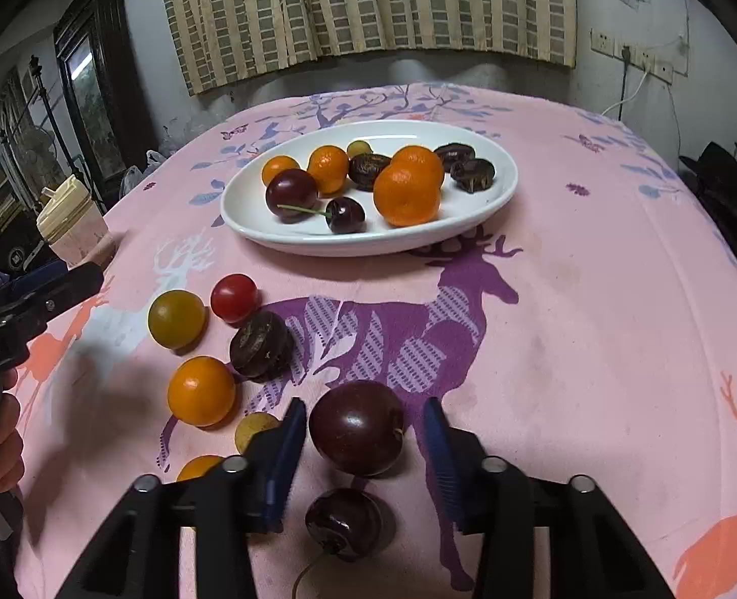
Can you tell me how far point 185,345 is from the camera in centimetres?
17.3

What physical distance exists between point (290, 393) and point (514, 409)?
0.363 feet

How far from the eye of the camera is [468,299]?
17.2 centimetres

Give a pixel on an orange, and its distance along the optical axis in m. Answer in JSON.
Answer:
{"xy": [201, 391], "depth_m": 0.126}

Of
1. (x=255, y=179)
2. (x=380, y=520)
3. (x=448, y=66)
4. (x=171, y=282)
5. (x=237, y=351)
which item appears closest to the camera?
(x=380, y=520)

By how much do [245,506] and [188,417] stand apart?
0.085 metres

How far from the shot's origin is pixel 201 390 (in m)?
0.127

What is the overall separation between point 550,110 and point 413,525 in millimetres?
644

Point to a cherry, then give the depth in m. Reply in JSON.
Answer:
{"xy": [342, 522], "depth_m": 0.088}

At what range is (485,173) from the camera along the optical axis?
228 mm

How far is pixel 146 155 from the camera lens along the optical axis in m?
0.961

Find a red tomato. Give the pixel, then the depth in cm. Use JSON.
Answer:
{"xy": [234, 298], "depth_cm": 17.6}

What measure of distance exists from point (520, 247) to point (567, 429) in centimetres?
12.7

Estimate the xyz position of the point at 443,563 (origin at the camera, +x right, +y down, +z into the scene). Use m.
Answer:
(0.030, 0.102, 0.087)

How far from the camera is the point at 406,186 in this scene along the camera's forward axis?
189mm

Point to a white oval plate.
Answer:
[243, 220]

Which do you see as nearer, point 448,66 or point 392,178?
point 392,178

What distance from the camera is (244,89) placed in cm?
99.9

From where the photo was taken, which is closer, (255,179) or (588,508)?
(588,508)

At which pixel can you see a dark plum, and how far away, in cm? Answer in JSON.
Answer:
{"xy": [358, 428], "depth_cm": 10.3}

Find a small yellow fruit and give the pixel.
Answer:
[254, 428]

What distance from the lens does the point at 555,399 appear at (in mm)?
125

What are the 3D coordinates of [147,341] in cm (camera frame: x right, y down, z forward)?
(-16.6, 2.7, 19.0)
